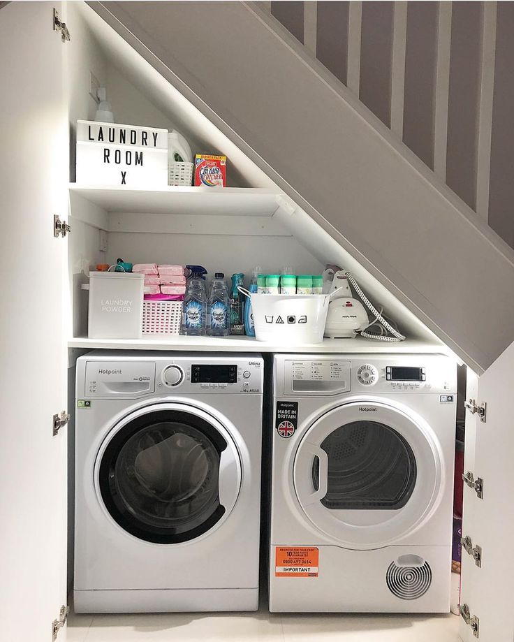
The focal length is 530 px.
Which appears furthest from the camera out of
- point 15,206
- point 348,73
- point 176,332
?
point 176,332

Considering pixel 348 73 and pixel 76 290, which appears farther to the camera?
pixel 76 290

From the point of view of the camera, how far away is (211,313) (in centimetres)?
235

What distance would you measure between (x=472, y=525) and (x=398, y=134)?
2.73ft

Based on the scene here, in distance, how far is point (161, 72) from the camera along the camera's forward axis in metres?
0.94

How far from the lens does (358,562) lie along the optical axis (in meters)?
2.02

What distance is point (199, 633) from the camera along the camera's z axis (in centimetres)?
192

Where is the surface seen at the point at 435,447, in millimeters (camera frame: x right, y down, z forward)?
(671, 476, 1992)

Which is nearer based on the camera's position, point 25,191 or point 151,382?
point 25,191

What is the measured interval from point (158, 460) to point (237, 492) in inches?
13.2

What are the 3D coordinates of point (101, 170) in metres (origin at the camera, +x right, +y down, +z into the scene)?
(-0.60, -0.58, 2.04)

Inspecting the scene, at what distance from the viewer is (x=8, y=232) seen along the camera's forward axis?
1211 millimetres

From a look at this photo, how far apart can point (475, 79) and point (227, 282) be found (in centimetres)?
171

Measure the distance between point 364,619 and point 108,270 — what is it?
67.2 inches

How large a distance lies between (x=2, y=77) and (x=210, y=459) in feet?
4.71

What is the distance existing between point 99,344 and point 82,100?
100 centimetres

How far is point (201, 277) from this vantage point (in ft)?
8.04

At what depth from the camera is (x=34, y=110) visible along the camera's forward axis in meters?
1.36

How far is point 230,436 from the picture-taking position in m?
1.99

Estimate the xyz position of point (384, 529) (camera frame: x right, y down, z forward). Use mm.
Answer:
(480, 787, 1996)

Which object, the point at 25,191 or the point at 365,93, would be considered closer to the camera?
the point at 365,93

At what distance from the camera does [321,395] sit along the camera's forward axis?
199 centimetres

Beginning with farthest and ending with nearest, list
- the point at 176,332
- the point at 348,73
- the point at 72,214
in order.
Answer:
the point at 176,332
the point at 72,214
the point at 348,73
